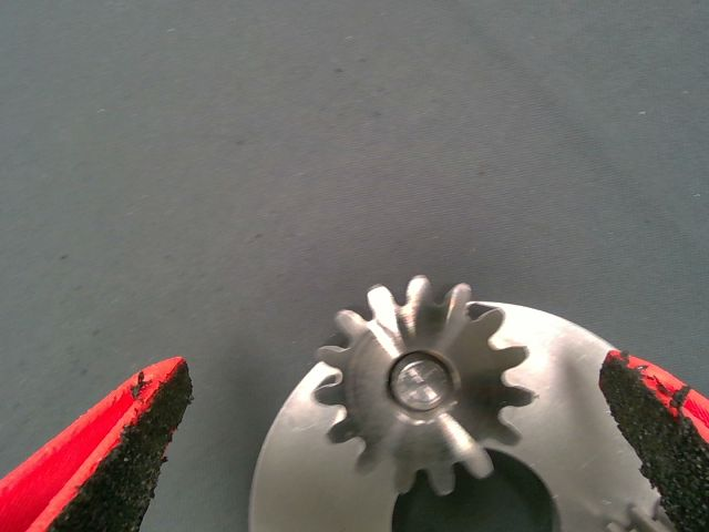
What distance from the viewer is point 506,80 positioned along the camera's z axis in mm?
137

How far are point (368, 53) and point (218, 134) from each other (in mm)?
56

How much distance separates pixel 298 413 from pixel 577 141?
12.2cm

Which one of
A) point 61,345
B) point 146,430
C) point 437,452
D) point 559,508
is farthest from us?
point 61,345

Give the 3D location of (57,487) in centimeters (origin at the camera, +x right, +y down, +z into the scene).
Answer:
(-4.5, 3.3, 6.2)

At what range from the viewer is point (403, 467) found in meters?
0.096

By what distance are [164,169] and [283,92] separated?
4.7cm

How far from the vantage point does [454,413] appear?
9.7 cm

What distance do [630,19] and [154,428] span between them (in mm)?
175

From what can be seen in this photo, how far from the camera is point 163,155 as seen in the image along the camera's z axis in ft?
0.466

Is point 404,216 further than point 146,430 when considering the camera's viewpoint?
Yes

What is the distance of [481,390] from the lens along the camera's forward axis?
3.91 inches

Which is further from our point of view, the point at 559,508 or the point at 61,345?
the point at 61,345

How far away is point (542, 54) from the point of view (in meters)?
0.137

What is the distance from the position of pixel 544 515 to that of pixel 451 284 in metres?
0.074

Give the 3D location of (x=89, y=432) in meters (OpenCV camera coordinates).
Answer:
(-0.044, 0.028, 0.069)

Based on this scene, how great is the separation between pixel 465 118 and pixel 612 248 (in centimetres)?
6.2

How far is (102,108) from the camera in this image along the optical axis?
144 millimetres

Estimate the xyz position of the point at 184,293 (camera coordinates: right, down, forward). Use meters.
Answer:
(-0.059, 0.011, 0.140)

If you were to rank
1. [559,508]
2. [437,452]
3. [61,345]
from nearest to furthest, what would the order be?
1. [437,452]
2. [559,508]
3. [61,345]

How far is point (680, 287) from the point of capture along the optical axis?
0.430ft

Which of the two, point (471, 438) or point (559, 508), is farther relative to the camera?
point (559, 508)

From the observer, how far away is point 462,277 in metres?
0.135
